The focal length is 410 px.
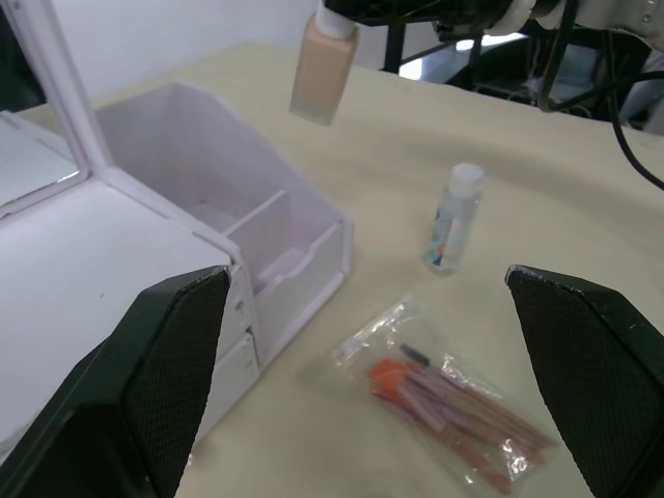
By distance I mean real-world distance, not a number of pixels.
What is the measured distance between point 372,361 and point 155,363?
0.870 feet

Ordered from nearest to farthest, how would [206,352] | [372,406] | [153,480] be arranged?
[153,480] < [206,352] < [372,406]

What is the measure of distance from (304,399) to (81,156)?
0.215 m

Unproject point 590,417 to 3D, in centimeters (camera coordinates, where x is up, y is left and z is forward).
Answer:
(-3.0, -4.5, 7.0)

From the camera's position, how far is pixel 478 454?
257mm

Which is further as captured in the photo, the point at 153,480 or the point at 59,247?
the point at 59,247

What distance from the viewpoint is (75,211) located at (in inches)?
9.59

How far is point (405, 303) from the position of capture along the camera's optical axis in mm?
354

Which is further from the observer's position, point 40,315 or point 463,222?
point 463,222

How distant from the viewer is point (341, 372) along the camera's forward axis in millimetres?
306

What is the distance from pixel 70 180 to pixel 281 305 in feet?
0.502

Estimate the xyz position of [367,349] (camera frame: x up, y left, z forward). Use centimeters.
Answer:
(-8.1, -2.8, 32.1)

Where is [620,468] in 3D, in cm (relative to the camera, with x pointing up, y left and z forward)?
(-3.5, -4.5, 6.3)

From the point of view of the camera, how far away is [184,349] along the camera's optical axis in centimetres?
7.4

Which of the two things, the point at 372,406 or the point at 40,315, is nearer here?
the point at 40,315

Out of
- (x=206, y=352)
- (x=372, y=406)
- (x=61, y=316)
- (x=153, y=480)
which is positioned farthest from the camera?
(x=372, y=406)

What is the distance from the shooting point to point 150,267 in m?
0.214

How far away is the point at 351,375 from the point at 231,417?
8.9 centimetres

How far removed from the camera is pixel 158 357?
2.53 inches

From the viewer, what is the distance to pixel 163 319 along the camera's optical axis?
0.224 ft

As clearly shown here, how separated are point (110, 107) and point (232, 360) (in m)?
0.219

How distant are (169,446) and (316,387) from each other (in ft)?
0.788

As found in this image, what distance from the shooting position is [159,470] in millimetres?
64
